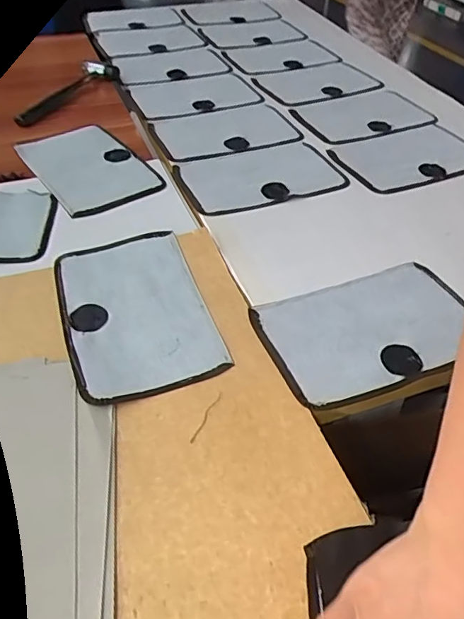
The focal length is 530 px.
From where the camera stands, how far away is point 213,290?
0.559 meters

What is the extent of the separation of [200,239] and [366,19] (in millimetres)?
1830

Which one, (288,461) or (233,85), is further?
(233,85)

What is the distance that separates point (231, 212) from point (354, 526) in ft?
1.338

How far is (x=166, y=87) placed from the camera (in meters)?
0.978

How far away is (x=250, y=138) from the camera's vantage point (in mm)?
803

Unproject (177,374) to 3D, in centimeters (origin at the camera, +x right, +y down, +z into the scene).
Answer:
(-5.0, 5.9, 48.3)

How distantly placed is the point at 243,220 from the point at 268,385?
267 millimetres

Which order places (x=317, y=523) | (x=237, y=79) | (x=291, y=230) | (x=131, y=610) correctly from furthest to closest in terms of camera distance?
(x=237, y=79), (x=291, y=230), (x=317, y=523), (x=131, y=610)

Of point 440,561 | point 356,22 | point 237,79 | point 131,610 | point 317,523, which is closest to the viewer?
point 440,561

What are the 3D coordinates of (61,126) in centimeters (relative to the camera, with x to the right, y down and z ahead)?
(-27.4, -29.4, 83.8)

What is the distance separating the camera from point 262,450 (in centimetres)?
43.0

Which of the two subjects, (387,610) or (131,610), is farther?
(131,610)

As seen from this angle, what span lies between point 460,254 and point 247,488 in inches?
20.91

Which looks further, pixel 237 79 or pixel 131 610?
pixel 237 79

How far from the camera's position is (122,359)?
1.618ft

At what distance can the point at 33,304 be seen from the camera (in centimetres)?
54.6

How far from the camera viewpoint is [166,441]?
43.6 cm

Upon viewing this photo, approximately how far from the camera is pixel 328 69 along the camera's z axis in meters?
1.037

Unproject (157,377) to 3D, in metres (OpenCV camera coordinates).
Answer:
(-0.068, 0.062, 0.479)

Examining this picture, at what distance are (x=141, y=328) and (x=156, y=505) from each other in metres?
0.182

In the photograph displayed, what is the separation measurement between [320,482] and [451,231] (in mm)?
491

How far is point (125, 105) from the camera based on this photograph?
0.927m
